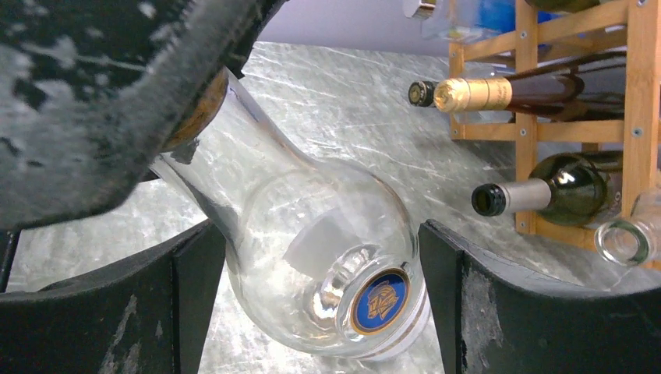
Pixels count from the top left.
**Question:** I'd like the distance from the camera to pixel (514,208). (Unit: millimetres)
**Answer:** 289 millimeters

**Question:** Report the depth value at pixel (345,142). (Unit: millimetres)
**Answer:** 409 millimeters

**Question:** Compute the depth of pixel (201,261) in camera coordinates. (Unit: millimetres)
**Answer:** 119 millimeters

